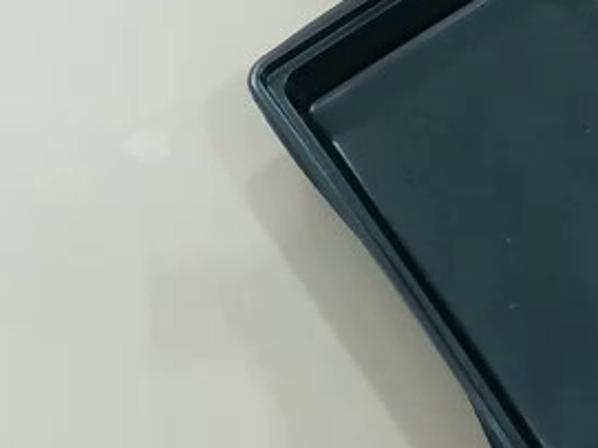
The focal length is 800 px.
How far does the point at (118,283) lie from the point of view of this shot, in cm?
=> 28.1 cm
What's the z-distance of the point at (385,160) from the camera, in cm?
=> 27.1 cm
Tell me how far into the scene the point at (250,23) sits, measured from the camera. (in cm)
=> 29.4 cm
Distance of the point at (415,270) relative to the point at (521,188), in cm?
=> 4.6 cm
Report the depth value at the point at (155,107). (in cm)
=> 29.3 cm
